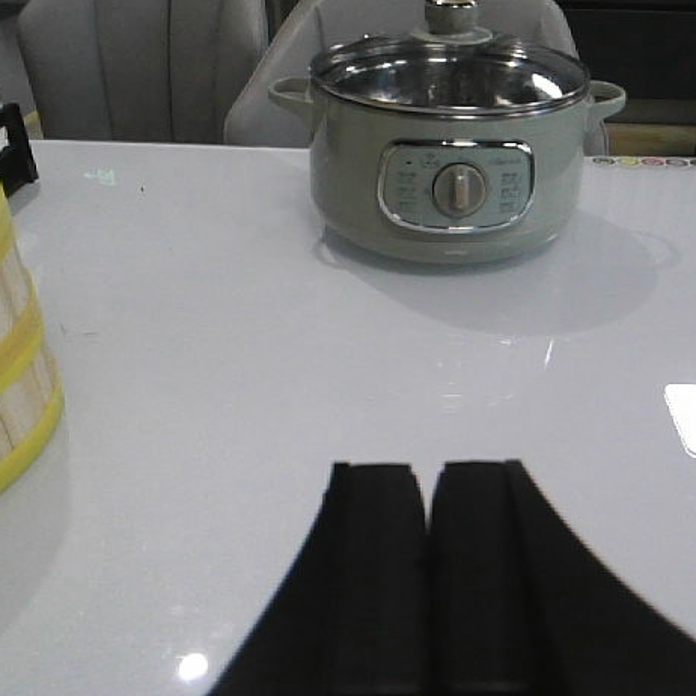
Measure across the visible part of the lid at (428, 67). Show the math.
Real span ≈ 22.7 cm
Opposite edges: (321, 53), (586, 88)
Apparent span = sqrt((586 - 321)^2 + (88 - 53)^2) = 267 px
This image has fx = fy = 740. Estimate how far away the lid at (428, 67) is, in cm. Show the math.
Distance = focal length * real span / apparent span = 740 * 22.7 / 267 = 62.9 cm
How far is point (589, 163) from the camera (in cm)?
85.5
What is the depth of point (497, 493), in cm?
11.4
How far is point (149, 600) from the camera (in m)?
0.35
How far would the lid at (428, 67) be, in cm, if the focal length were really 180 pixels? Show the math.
Distance = focal length * real span / apparent span = 180 * 22.7 / 267 = 15.3 cm
